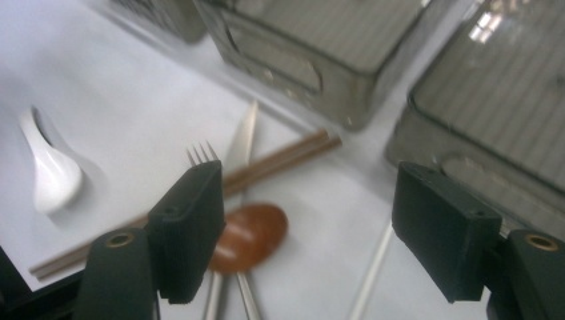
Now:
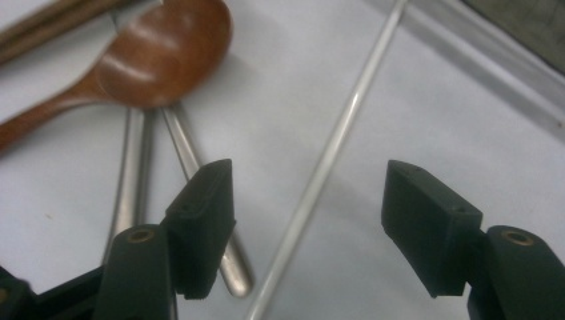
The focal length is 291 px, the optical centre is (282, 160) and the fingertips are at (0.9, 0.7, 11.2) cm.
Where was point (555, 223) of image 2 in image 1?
out of view
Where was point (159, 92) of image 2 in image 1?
[235, 262]
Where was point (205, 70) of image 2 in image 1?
[269, 250]
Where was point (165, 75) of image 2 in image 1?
[241, 252]
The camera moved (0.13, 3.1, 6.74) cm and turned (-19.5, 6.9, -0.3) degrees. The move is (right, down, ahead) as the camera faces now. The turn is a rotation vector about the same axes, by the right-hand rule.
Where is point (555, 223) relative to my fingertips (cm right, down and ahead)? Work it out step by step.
Same point in image 1: out of view, so can't triangulate
Depth ≈ 13.6 cm
Right of the camera ≈ 12.9 cm
Down from the camera ≈ 3.0 cm
From the fingertips = (right, down, depth) - fingertips = (12.9, 3.0, 13.6) - (0.9, 0.7, 11.2) = (12.0, 2.3, 2.4) cm
Between the fingers? no
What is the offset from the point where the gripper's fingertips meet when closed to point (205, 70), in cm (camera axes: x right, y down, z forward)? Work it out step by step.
Same point in image 1: (269, 250)
Lens distortion: small
Corrected for the turn = (269, 250) rotated by (19.5, -6.9, 0.3) degrees = (234, 148)
Shift in y = 148 - 70 = 78 px
Pixels from centre = 148 - 160 = -12 px
Depth = (focal length · move down - pixels from centre · move ahead) / shift = (291 · 3.1 - (-12) · 6.74) / 78 = (902.1 - (-80.88)) / 78 = 982.98 / 78 = 12.6 cm
Right of the camera = (x - centre x) · depth / focal length = (205 - 282) · 12.6 / 291 = -3.3 cm
Down from the camera = (y - centre y) · depth / focal length = (70 - 160) · 12.6 / 291 = -3.9 cm
From the fingertips = (right, down, depth) - fingertips = (-3.3, -3.9, 12.6) - (0.9, 0.7, 11.2) = (-4.2, -4.6, 1.4) cm
Between the fingers? no
